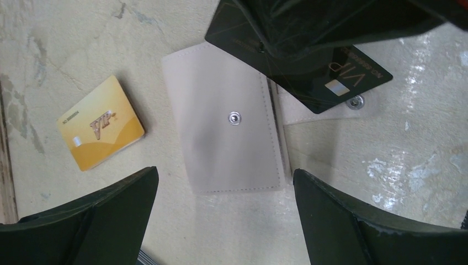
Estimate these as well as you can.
[request] Would shifting the black VIP card @ (336, 73) to the right, in the camera's view, reduce its clearance from the orange-yellow card @ (100, 126)?
[reply] no
[request] To guard the orange-yellow card @ (100, 126) against a sideways collision with the black VIP card @ (336, 73), on which side of the orange-yellow card @ (100, 126) should a bumper go, left or right?
[reply] right
[request] After exchanging the positions of the black VIP card @ (336, 73) and the orange-yellow card @ (100, 126), would the camera see the orange-yellow card @ (100, 126) as the nearer of the two?
[reply] yes
[request] If a torch held at the camera lights two identical objects, which ends up lit more weakly, the orange-yellow card @ (100, 126) or the black VIP card @ (336, 73)?
[reply] the orange-yellow card
